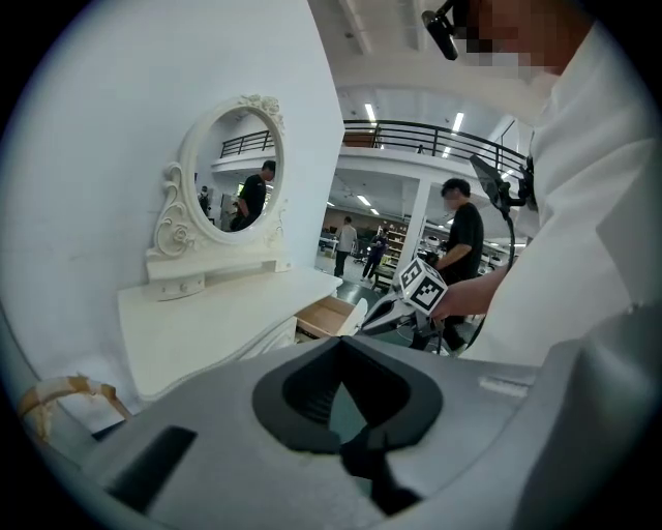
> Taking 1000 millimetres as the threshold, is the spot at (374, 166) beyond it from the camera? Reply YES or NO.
YES
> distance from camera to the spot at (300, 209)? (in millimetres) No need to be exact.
1002 millimetres
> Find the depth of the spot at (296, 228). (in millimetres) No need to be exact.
1011 millimetres
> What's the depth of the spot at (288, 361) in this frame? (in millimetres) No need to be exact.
73 millimetres
